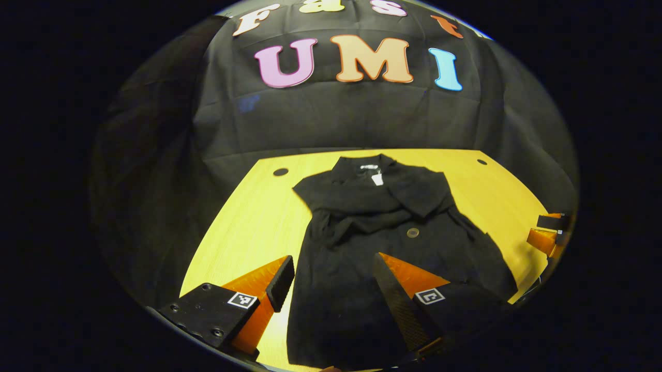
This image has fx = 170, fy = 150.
The distance separating the spot at (344, 165) and the black buttoned garment seen at (382, 243) is roughly twenty-eight centimetres.
The depth of the yellow table seen at (248, 217) is thirty-three centimetres.
The black buttoned garment seen at (382, 243) sits twenty-three centimetres from the camera.
